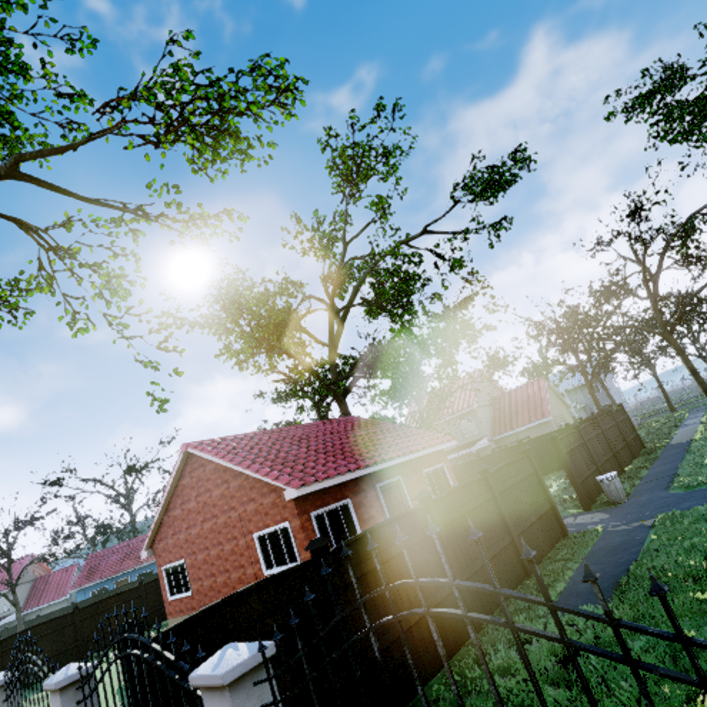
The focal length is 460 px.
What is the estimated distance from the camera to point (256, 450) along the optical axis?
57.2ft

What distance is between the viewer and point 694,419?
30449 mm

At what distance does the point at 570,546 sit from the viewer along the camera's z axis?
38.6ft

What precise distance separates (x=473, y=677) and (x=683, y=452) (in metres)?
17.8

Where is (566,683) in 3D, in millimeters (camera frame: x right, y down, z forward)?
(2671, 4155, 5773)

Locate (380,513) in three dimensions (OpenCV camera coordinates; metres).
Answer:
(1.00, 6.02, 17.17)

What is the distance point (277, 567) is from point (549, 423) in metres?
28.1

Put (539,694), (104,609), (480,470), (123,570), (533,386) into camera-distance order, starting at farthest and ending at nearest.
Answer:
(123,570) > (533,386) > (104,609) > (480,470) > (539,694)

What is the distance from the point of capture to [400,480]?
18.9 m

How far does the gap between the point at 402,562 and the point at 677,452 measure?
59.8 ft

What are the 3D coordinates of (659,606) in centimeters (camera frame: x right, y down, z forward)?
(456, 378, 687)

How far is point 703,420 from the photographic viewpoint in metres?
27.6

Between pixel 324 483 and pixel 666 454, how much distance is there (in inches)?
624

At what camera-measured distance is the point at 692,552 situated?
27.8 ft

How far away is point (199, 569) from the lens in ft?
59.1

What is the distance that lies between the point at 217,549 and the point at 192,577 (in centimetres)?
242

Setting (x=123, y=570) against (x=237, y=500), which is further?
(x=123, y=570)

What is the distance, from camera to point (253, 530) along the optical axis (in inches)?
625

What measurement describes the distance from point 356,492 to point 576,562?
804cm

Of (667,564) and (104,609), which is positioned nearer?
(667,564)

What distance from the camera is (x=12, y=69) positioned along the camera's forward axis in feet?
60.3

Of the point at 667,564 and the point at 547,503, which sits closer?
the point at 667,564

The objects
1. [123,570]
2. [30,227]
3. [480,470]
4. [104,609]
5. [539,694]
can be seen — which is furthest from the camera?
[123,570]
